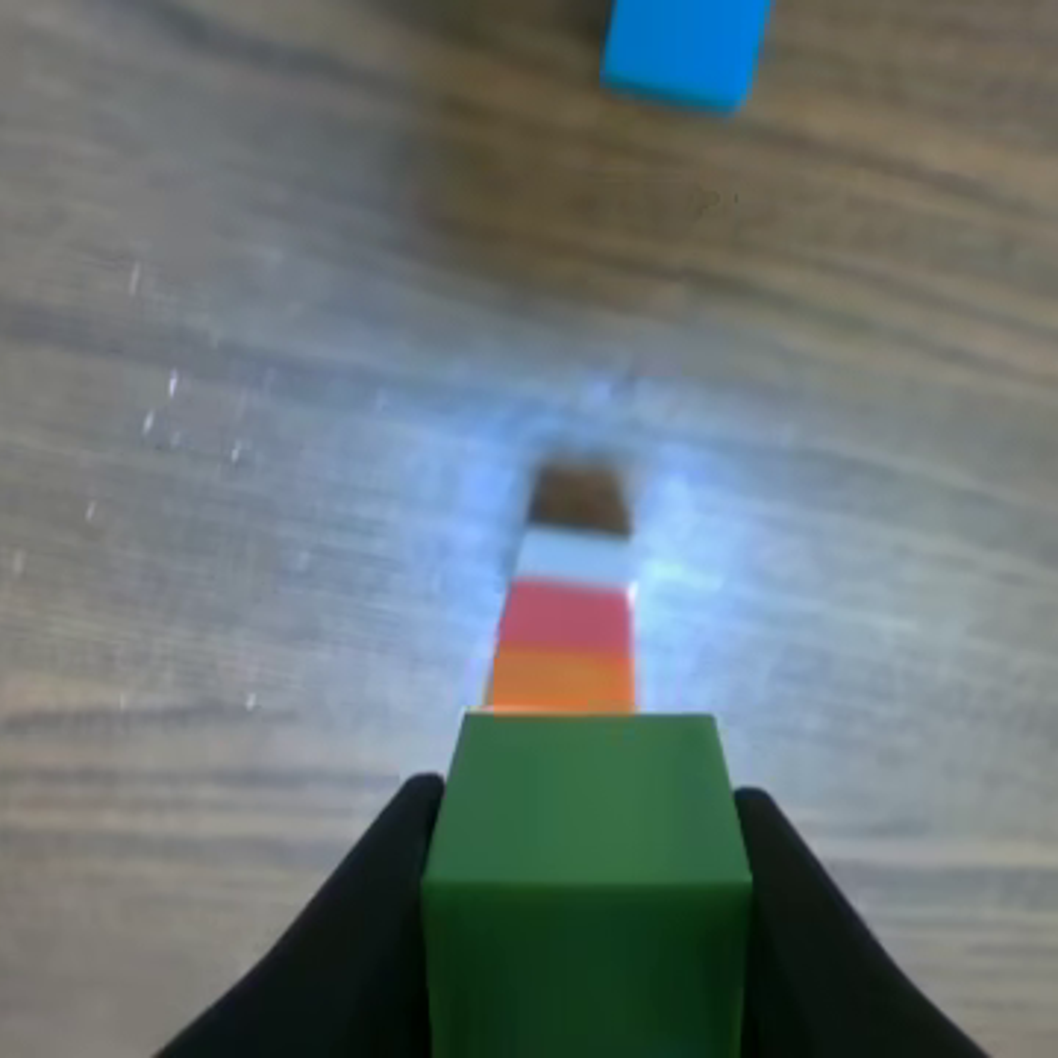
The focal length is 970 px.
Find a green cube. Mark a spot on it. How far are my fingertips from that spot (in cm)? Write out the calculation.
Where the fingertips would meet: at (586, 835), depth: about 9.9 cm
Green cube: at (583, 871), depth: about 7.4 cm
Forward = object depth - fingertip depth = 7.4 - 9.9 = -2.5 cm
Right of the fingertips: about 0.0 cm
Down from the fingertips: about -0.5 cm
Distance = sqrt(forward^2 + right^2 + down^2) = sqrt((-2.5)^2 + 0.0^2 + (-0.5)^2) = 2.5 cm
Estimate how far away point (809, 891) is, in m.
0.072
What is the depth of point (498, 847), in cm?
7.6
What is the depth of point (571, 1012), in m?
0.077
